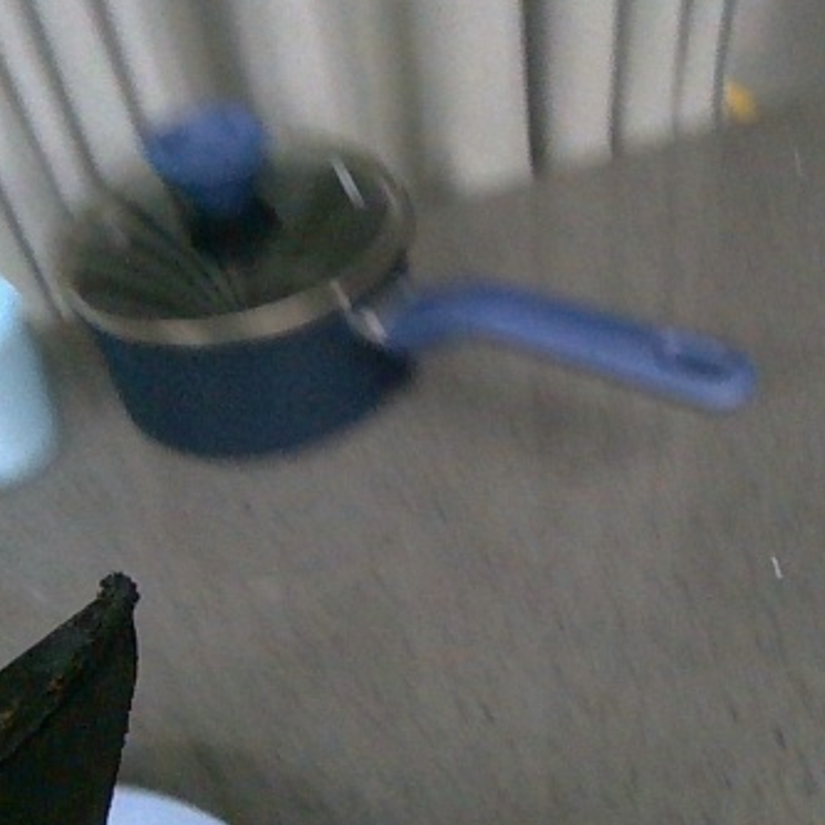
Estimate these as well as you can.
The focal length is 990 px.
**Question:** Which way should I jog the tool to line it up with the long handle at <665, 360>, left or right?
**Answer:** Right.

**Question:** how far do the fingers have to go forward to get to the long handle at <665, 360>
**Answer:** 28.8 centimetres.

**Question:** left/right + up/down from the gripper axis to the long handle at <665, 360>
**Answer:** Right: 7.6 centimetres, down: 12.0 centimetres.

